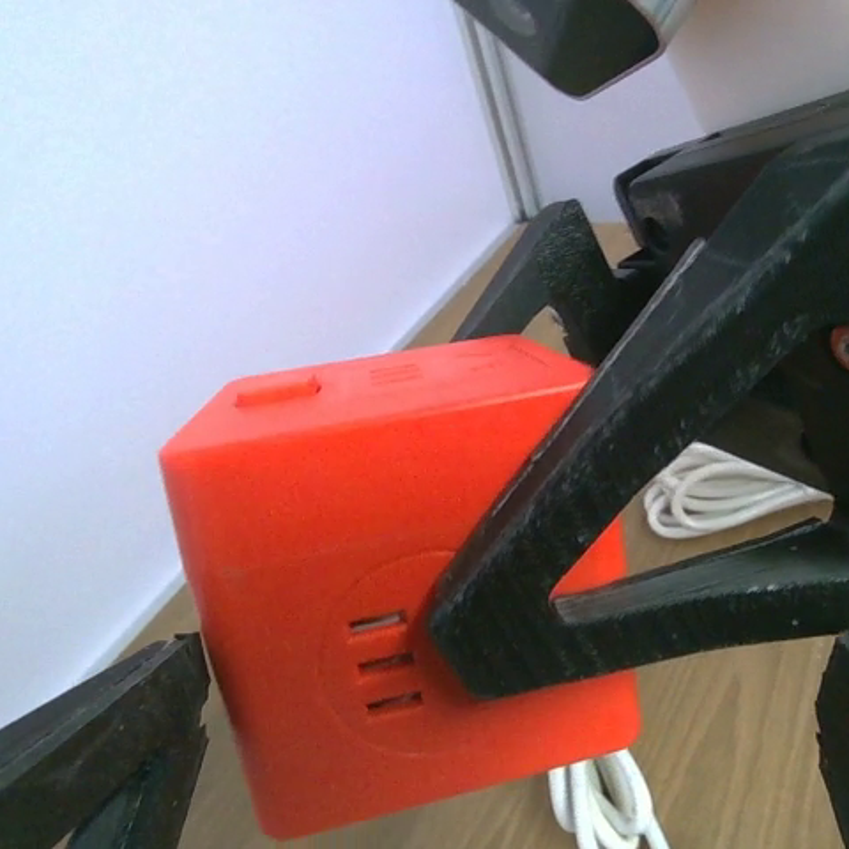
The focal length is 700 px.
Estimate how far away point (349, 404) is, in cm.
9.3
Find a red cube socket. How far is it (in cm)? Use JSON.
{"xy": [326, 485], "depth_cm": 8.5}
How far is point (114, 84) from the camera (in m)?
0.419
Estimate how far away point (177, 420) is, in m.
0.496
